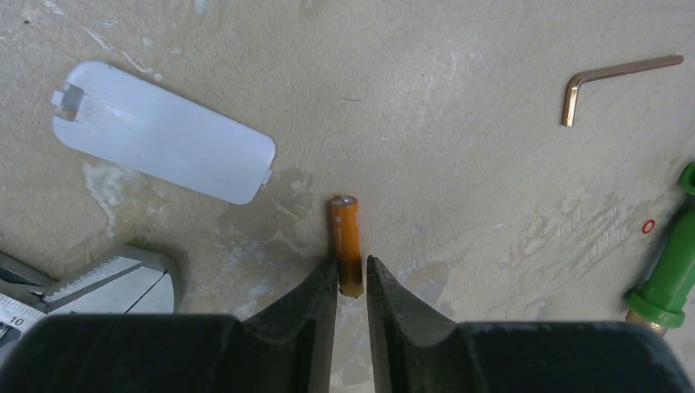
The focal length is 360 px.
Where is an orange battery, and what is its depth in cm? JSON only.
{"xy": [343, 204], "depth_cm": 13.6}
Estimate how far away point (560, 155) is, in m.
0.167
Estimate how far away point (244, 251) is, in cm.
13.9
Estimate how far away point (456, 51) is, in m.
0.133
